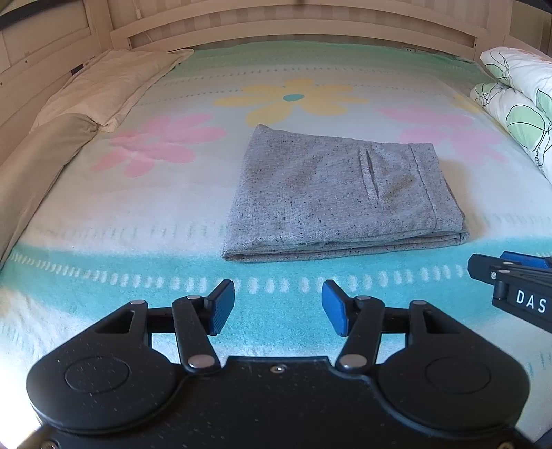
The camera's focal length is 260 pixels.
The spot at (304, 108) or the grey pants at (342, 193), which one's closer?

The grey pants at (342, 193)

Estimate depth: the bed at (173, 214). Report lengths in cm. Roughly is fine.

About 33 cm

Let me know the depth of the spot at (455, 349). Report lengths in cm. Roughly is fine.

About 6 cm

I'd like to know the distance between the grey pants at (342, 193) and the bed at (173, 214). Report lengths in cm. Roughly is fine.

About 22 cm

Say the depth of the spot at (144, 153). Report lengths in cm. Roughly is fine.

About 46 cm

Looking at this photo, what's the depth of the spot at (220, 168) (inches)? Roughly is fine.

About 15 in

